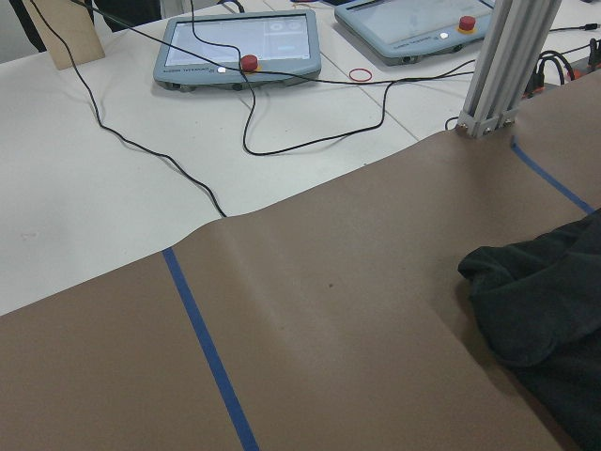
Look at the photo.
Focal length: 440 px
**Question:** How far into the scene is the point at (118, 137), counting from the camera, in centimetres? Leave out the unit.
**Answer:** 70.7

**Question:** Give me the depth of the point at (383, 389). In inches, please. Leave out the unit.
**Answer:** 13.5

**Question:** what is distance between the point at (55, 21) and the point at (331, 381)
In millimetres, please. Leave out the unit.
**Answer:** 793

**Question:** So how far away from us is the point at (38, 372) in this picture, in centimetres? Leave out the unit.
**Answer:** 35.8

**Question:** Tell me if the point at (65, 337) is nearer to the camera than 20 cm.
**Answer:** no

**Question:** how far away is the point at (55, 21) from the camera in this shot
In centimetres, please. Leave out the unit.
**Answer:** 77.0

